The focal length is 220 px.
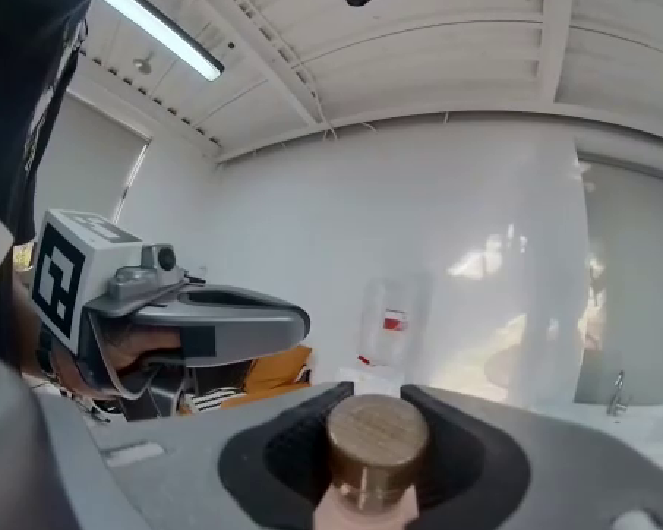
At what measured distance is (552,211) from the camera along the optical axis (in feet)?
3.163

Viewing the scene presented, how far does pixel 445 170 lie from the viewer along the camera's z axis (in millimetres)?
1425

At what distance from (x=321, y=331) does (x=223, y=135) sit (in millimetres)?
3052

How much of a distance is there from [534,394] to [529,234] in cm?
98.5

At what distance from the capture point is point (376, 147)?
5.937 feet

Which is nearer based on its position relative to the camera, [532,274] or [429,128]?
[532,274]

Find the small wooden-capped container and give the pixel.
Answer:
[378, 453]

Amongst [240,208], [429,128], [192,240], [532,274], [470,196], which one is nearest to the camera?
[532,274]

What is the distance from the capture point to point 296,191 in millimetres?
2192

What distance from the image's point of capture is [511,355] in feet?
3.095

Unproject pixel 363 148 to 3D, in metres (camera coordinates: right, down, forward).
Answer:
(0.268, -1.073, 1.882)

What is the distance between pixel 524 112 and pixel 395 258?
1656 millimetres

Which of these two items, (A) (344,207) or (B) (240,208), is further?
(B) (240,208)

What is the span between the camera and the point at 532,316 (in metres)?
0.928

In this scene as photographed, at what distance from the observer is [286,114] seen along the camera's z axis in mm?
2246

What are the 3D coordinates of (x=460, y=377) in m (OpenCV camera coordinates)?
(0.753, 0.678, 1.074)

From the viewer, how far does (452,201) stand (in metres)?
1.346

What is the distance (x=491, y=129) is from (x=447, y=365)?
1.793 metres
